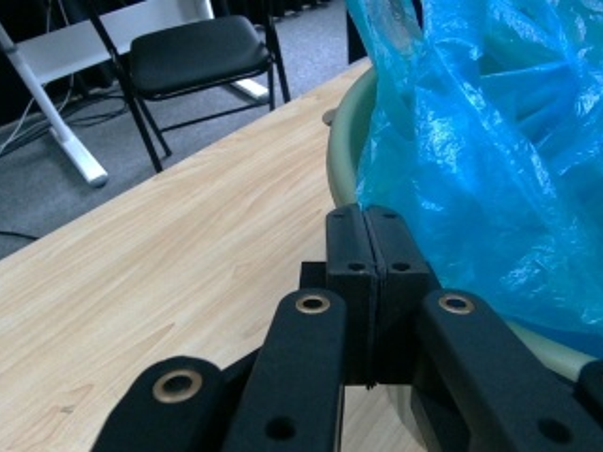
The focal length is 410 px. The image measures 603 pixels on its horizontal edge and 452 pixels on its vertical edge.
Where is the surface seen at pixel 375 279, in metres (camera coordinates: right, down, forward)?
(0.015, 0.011, 0.081)

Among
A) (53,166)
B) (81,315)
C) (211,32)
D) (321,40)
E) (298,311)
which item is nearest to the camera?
(298,311)

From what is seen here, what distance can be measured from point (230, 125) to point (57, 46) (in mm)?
682

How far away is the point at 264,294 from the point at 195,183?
183mm

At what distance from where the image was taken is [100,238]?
0.427m

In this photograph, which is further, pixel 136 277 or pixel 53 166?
pixel 53 166

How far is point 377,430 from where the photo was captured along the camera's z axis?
0.268 m

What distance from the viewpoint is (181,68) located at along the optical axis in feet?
3.564

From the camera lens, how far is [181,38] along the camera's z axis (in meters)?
1.226

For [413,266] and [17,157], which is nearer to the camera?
[413,266]

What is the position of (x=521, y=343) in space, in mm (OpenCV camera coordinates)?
(34, 18, 61)

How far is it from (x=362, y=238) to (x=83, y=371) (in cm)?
31.5

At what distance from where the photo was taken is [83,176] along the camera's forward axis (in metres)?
1.548

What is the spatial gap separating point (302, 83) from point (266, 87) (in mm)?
173

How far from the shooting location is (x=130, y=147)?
1.660 meters

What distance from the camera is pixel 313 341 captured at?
64 millimetres

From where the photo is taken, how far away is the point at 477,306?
0.234ft

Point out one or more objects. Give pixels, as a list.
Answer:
- bag [526, 161]
